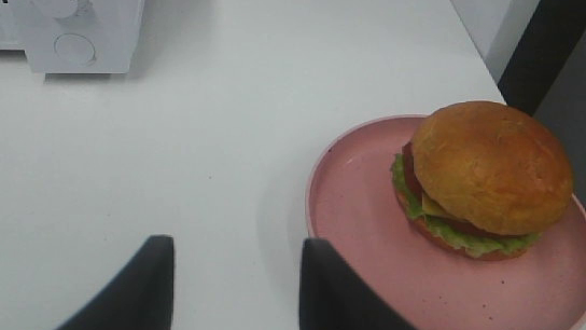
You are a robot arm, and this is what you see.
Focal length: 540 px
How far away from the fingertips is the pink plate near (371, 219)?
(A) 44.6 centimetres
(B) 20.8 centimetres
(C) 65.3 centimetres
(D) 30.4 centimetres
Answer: D
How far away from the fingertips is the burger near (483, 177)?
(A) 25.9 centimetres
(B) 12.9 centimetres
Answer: A
